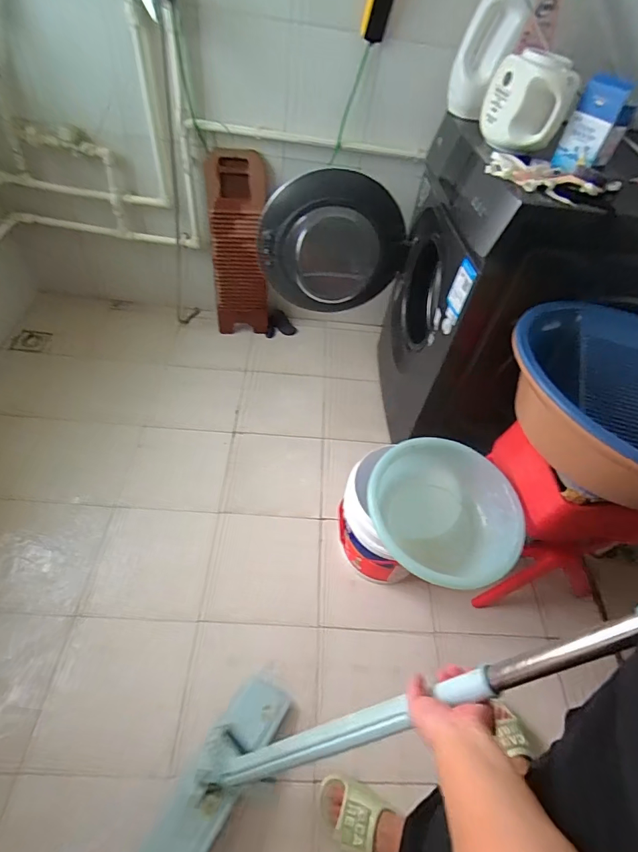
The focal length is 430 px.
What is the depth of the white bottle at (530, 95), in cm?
90.1
